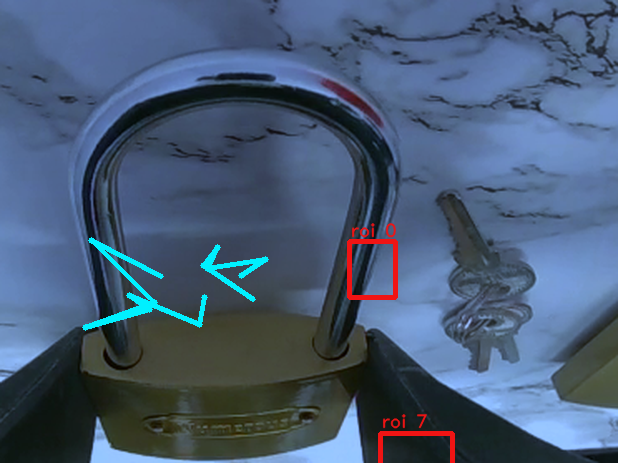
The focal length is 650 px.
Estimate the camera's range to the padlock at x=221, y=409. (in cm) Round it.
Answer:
13cm
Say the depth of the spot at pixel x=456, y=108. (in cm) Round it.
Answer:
12cm
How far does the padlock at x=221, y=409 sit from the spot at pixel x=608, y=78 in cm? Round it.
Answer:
9cm
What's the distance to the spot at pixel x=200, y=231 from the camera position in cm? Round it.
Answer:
13cm
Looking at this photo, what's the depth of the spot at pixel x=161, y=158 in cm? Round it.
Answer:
12cm
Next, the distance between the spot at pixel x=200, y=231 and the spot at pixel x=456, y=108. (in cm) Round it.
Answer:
5cm
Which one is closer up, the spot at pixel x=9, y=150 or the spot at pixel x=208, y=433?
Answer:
the spot at pixel x=9, y=150
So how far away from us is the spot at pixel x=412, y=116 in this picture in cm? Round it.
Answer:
12cm
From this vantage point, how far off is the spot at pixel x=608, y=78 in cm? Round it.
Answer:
12cm
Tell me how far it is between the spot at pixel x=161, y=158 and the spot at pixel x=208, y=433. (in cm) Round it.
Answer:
6cm
